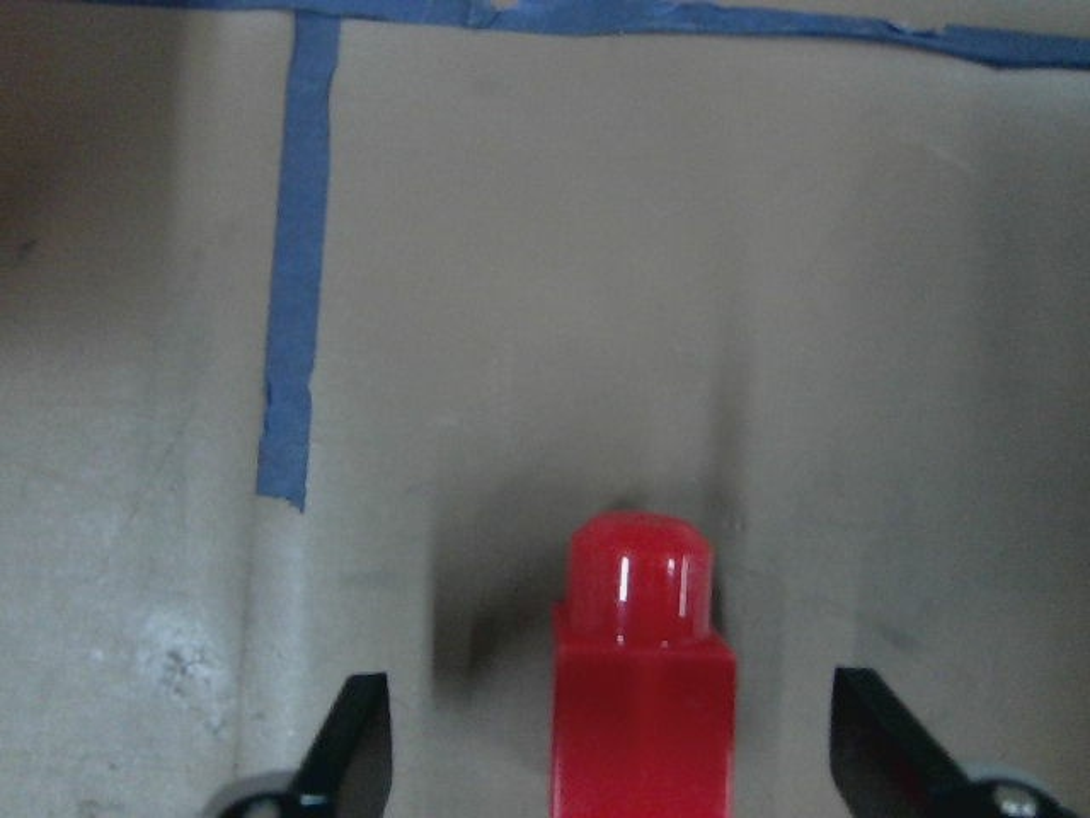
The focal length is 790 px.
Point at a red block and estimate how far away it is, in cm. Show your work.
Location: (644, 672)
Opposite edges: (555, 664), (734, 667)
Size in pixels = sqrt((734 - 555)**2 + (667 - 664)**2) = 179 px
Actual size ~ 3.1 cm
Depth = focal length * actual size / size in pixels = 790 * 3.1 / 179 = 13.7 cm
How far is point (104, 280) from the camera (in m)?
0.163
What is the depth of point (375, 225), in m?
0.165
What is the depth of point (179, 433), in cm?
16.4
